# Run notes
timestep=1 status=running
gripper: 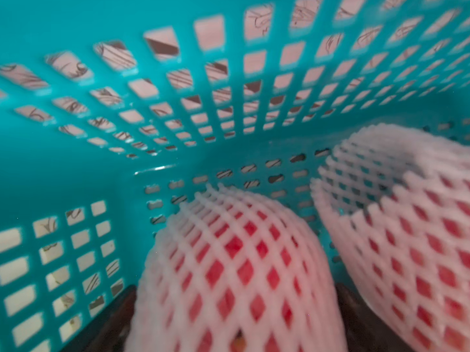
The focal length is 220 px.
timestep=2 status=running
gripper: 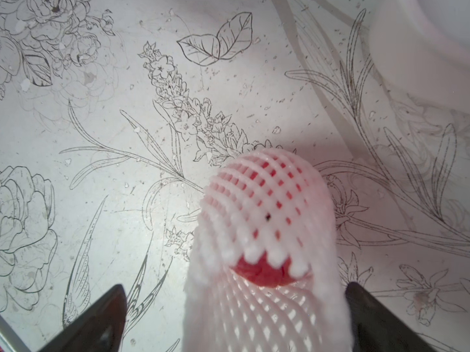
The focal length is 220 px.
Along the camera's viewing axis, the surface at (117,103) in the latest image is 0.197 m out.
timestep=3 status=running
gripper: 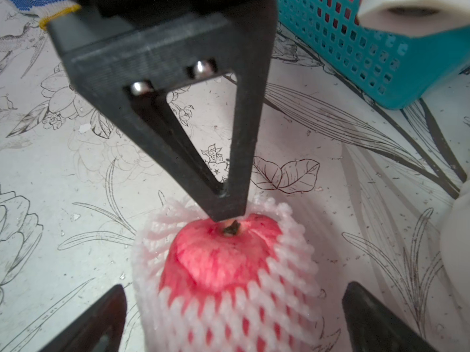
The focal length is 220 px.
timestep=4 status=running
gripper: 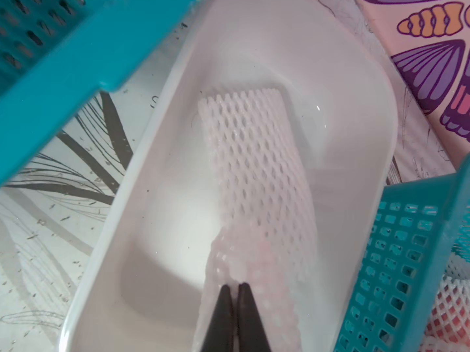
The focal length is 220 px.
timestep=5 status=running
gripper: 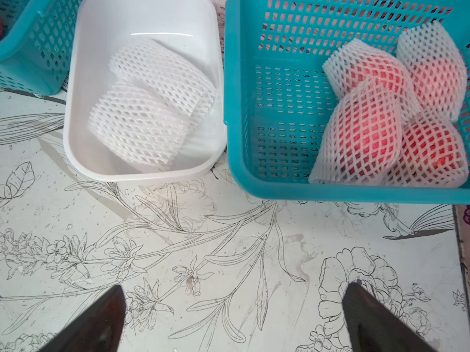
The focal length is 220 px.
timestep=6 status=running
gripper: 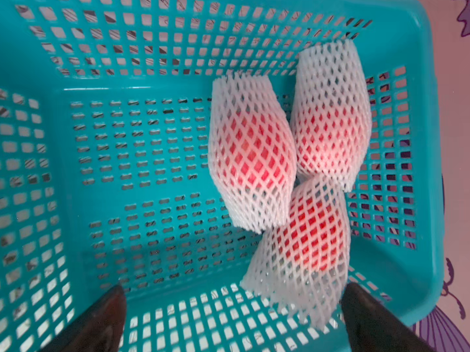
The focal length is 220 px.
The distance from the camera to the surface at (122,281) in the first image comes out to 0.125 m.
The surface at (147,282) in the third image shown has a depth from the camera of 0.099 m.
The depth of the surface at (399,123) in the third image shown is 0.203 m.
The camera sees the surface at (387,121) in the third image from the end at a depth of 0.162 m.
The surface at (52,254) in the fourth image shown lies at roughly 0.146 m from the camera.
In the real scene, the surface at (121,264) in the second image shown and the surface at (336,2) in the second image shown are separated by 0.266 m, point to point.
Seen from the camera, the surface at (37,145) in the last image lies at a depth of 0.163 m.
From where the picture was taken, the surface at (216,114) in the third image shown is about 0.218 m away.
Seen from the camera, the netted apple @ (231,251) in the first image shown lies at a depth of 0.075 m.
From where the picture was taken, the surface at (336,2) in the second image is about 0.169 m away.
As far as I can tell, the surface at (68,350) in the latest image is 0.065 m from the camera.
